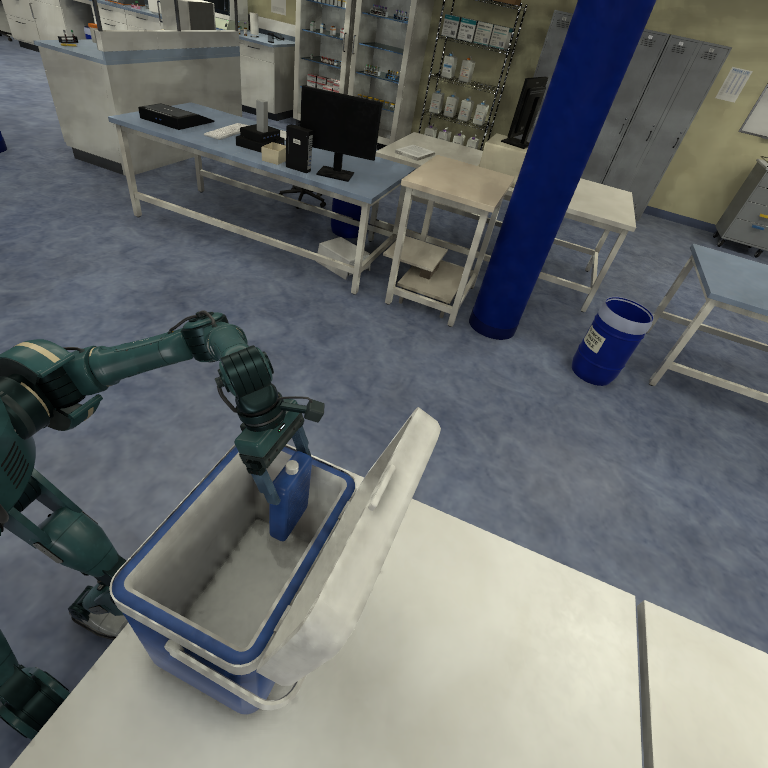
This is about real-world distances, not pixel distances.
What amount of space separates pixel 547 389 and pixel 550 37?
4.53 meters

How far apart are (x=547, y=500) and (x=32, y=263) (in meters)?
3.46

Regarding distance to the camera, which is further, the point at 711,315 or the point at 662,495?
the point at 711,315

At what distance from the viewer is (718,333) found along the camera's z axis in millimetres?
3399

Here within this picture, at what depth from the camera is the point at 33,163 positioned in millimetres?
4132

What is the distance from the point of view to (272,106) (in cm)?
636.3

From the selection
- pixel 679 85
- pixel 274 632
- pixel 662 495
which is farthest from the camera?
pixel 679 85

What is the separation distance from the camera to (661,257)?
4.92 meters

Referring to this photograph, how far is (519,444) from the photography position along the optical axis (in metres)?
2.45

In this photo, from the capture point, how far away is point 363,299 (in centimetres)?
329.9

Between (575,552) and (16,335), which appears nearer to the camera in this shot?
(575,552)

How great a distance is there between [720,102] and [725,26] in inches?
28.16

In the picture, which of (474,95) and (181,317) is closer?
(181,317)

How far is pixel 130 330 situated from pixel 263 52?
5276 millimetres

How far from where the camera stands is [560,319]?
11.636ft

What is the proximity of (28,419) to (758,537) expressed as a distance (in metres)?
2.94

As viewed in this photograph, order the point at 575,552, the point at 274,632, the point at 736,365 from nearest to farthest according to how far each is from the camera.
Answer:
the point at 274,632 → the point at 575,552 → the point at 736,365

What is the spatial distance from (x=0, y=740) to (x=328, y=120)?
3146mm

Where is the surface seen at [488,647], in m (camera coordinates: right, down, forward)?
(0.222, 0.559, 0.964)

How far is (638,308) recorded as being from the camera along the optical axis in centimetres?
283.6

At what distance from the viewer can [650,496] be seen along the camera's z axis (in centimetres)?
232.4

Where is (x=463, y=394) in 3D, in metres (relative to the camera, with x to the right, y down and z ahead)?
(0.470, 0.062, 2.687)

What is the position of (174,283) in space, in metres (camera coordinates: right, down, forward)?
(-1.412, -0.678, 3.064)
